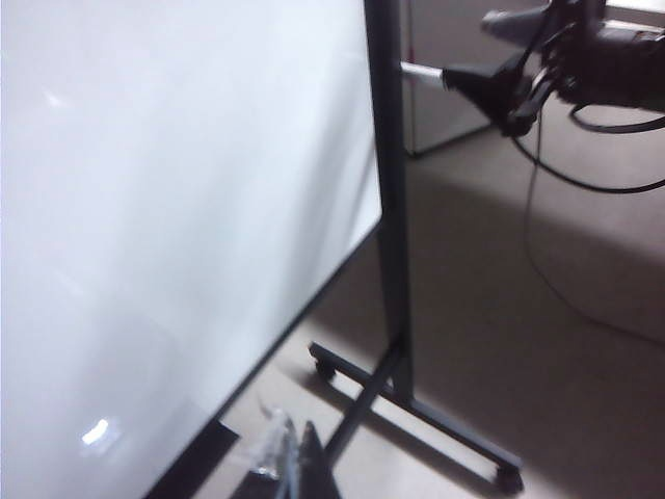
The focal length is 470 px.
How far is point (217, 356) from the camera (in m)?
0.42
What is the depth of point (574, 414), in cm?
106.8
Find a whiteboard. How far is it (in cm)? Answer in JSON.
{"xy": [190, 186], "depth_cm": 33.1}
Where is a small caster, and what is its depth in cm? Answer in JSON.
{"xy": [509, 482], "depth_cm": 95.1}
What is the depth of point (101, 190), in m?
0.28
